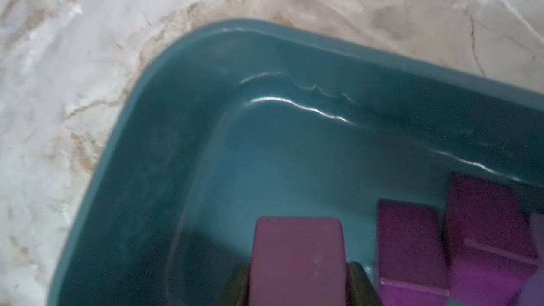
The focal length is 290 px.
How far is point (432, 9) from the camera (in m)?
0.178
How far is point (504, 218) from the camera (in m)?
0.133
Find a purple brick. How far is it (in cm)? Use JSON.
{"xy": [489, 245], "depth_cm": 12.4}
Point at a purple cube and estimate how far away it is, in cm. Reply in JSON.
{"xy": [412, 278], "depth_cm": 12.3}
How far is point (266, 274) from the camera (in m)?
0.085
